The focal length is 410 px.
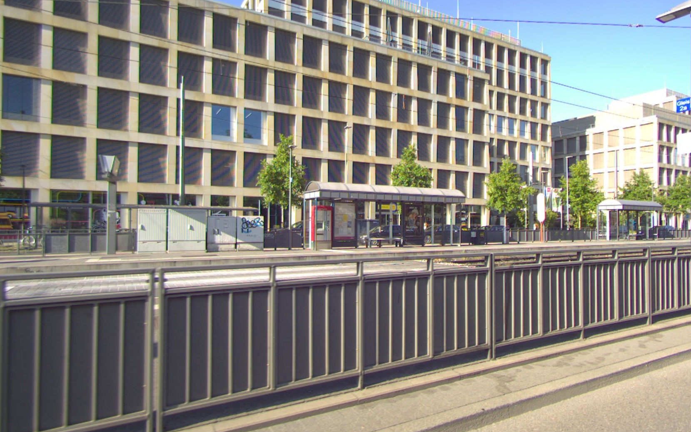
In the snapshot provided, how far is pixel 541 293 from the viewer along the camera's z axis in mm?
4270

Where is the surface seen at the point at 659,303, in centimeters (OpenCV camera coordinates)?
(424, 113, 543)

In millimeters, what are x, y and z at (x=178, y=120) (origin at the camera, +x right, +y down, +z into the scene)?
(-11633, -6386, 28832)

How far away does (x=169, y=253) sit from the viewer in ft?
48.2

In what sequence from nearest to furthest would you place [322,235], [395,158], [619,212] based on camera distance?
[322,235]
[619,212]
[395,158]

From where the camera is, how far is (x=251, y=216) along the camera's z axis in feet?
58.3

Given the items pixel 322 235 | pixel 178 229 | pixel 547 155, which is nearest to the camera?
pixel 178 229

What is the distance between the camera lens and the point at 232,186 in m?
35.3

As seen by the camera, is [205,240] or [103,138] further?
[103,138]

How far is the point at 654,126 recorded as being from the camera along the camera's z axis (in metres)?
69.7

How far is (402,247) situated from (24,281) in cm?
1296

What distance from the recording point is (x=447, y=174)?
47.1m

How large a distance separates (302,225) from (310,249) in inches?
114

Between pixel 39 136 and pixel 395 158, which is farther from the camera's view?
pixel 395 158

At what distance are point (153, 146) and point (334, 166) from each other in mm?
15926

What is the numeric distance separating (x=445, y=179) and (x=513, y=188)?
847 cm

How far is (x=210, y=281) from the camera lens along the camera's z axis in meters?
10.1

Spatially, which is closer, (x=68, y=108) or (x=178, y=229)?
(x=178, y=229)

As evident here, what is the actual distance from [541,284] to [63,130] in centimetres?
3443

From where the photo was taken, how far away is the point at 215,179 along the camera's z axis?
3498 cm

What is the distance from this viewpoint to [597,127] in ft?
254

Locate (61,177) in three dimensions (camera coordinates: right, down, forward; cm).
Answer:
(-2012, -265, 2965)

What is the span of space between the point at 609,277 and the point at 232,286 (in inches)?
293
